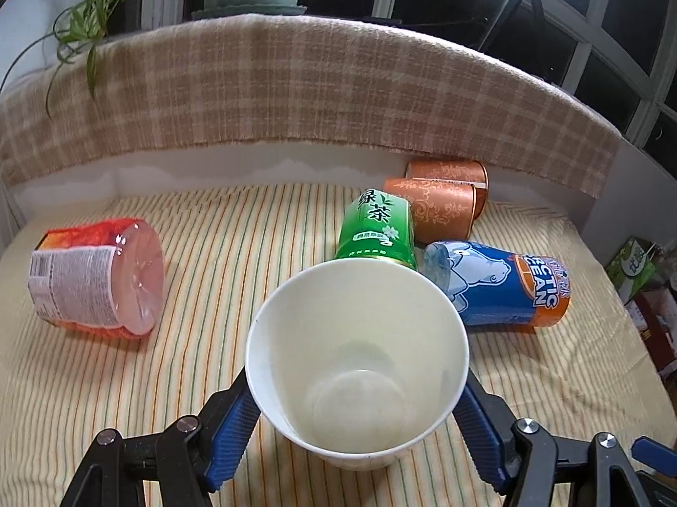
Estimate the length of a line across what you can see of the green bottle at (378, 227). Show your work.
Real span ≈ 5.4 cm
Edge pixels: (343, 222), (412, 232)
Span in the image = √((412 − 343)² + (232 − 222)²) = 70 px
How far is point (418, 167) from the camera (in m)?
0.30
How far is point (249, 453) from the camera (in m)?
0.15
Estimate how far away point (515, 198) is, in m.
0.39
